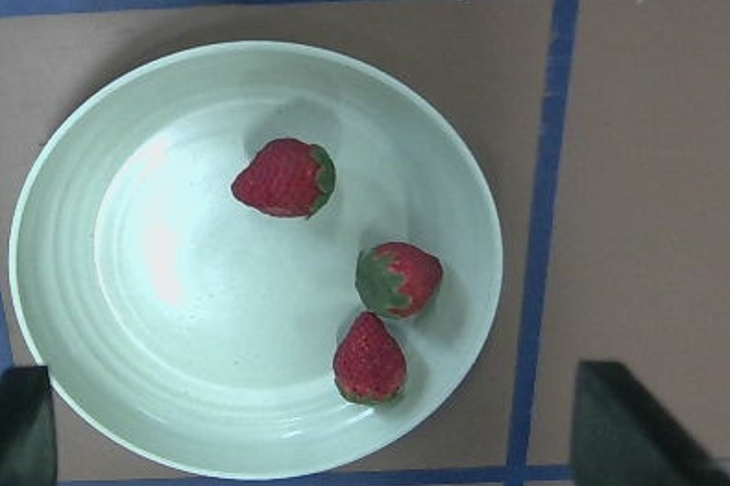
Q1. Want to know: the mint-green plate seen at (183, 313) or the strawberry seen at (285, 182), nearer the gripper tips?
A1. The strawberry.

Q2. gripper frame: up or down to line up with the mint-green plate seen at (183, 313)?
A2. Down.

